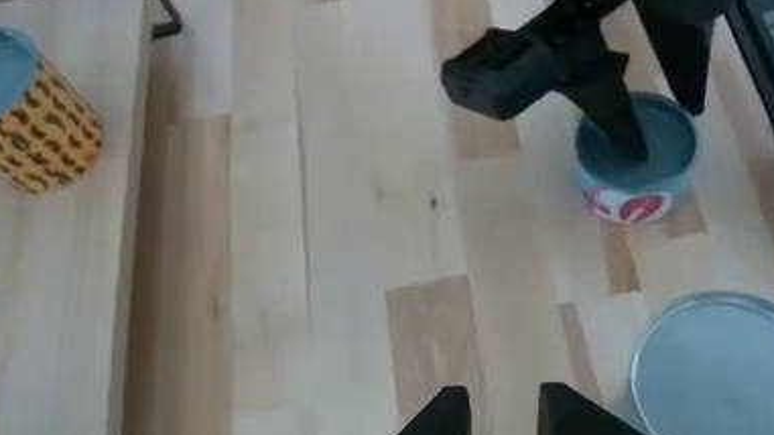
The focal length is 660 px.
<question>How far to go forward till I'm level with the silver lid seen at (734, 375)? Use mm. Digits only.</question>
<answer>107</answer>
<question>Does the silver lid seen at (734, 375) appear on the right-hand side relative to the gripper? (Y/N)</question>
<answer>Y</answer>
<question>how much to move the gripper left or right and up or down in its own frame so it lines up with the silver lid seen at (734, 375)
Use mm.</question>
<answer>90 right, then 46 down</answer>
